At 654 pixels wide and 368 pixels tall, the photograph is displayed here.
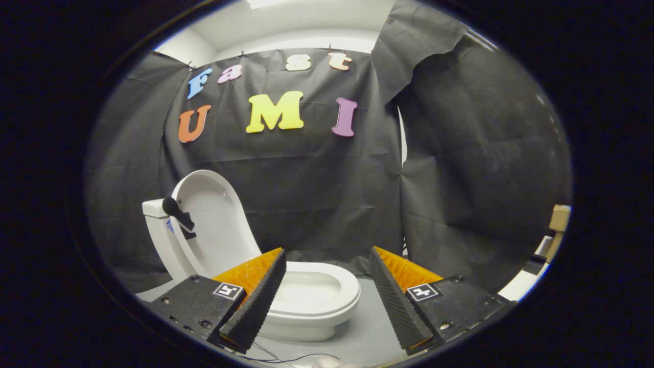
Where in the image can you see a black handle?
(177, 212)

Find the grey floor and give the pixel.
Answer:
[373, 327]

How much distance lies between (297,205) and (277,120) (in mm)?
658

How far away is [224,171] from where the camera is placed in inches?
37.02

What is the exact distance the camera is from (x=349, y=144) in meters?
1.052

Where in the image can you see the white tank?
[158,235]

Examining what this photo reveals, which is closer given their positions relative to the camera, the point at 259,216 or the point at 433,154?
the point at 433,154

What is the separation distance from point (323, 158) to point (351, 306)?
0.922 metres

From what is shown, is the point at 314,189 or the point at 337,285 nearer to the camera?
the point at 337,285

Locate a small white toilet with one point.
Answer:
(311, 299)

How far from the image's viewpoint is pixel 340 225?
1.114 metres

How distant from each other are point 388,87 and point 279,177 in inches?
38.36

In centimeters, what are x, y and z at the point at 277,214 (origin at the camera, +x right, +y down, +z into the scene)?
(-36.5, 22.2, 105.9)

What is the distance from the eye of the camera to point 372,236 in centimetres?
109.0

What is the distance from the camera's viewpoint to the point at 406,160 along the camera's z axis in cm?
92.1

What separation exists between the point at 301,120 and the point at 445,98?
33.28 inches

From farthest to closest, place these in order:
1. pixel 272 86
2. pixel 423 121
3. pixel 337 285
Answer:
1. pixel 272 86
2. pixel 423 121
3. pixel 337 285

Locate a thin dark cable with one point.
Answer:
(289,361)

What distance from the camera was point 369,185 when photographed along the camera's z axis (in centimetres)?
106.2

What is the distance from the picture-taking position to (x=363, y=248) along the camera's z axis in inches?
43.66

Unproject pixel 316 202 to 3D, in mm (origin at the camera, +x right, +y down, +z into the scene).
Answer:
(-103, 119, 1077)

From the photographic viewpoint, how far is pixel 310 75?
93.3cm
